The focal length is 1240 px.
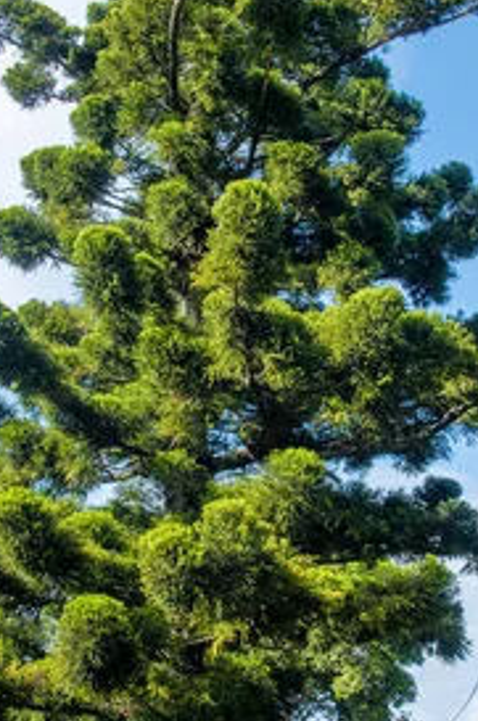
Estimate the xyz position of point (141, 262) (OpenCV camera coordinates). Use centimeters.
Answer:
(-126, -126, 1601)

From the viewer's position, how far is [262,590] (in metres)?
13.8

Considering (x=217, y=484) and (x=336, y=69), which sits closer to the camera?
(x=217, y=484)

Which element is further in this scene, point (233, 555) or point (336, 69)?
point (336, 69)

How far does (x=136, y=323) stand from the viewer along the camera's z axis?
16491 millimetres

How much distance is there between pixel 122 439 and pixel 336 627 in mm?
3921

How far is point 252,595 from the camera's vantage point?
13796 mm

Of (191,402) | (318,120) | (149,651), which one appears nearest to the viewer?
(149,651)

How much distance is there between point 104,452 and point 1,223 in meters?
3.67

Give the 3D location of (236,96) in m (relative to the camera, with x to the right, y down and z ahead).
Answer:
(-0.04, -3.70, 17.46)

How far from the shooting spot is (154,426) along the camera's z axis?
53.1 ft

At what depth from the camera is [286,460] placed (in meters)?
14.1

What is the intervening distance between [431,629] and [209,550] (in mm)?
4354

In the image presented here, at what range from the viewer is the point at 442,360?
15.4m

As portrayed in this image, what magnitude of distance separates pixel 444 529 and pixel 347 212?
4.78 meters

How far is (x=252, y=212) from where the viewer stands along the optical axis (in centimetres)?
1443

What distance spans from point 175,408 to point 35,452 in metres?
1.86

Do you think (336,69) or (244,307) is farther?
(336,69)

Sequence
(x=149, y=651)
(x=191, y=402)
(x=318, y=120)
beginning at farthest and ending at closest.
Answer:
(x=318, y=120) → (x=191, y=402) → (x=149, y=651)

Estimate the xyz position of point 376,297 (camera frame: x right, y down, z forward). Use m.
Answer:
(1.61, -0.74, 14.53)

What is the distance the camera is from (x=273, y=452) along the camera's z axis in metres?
15.2

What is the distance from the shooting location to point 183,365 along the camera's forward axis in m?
15.3

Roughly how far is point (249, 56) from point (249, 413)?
5036 millimetres
